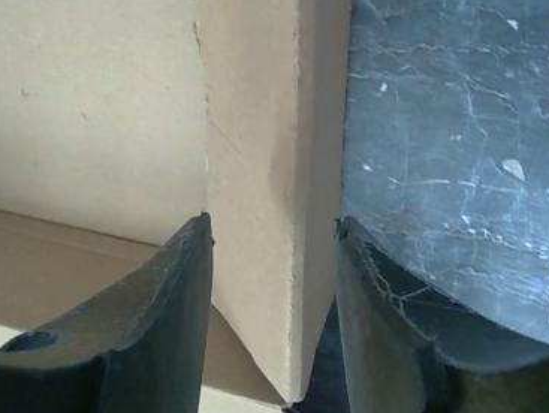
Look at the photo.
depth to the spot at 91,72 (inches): 9
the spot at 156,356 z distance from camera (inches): 3
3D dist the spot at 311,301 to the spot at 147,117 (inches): 4
